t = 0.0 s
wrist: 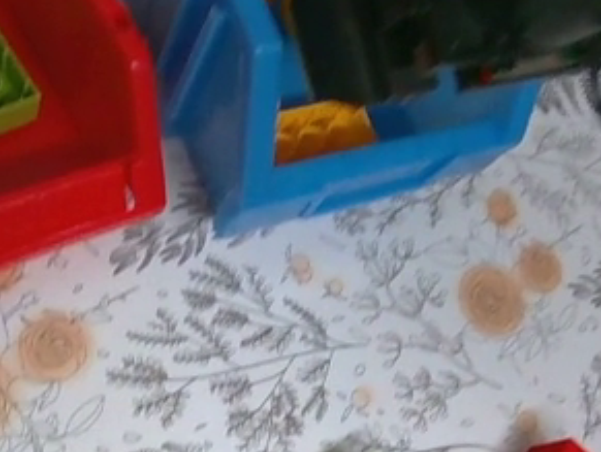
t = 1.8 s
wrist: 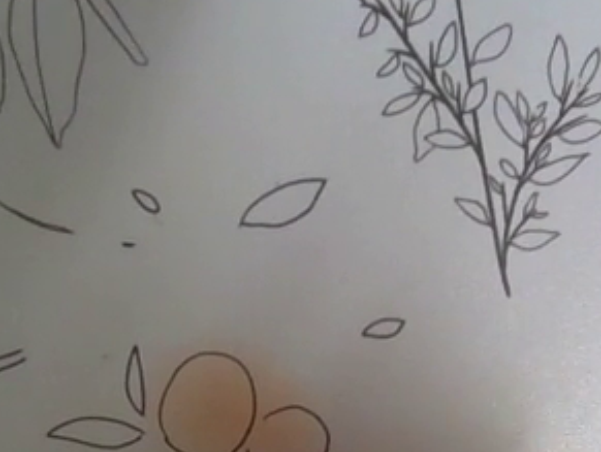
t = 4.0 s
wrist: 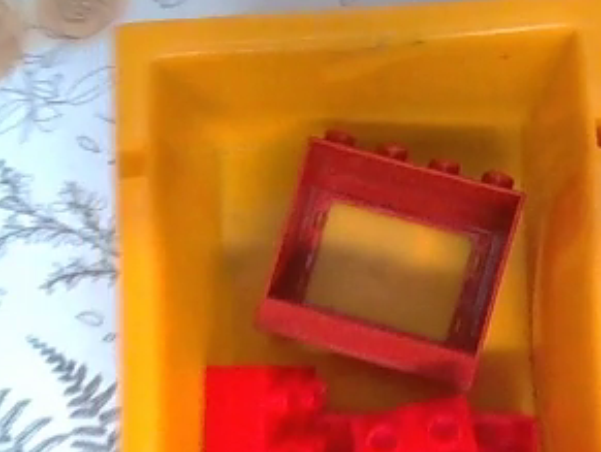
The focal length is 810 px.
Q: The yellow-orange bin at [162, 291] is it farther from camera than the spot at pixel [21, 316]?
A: no
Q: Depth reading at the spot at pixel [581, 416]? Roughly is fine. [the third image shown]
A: 8 inches
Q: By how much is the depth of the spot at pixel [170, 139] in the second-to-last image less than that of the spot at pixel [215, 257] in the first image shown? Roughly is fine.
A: 11 inches
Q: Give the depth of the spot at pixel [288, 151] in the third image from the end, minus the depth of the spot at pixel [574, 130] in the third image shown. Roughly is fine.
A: 7 inches
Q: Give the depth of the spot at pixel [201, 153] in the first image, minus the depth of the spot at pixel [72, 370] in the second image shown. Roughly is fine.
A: 11 inches
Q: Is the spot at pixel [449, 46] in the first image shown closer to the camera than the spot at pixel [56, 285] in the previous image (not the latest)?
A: no
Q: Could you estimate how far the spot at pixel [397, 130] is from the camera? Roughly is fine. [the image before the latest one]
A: 4 inches
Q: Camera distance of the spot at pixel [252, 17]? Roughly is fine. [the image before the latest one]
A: 3 inches
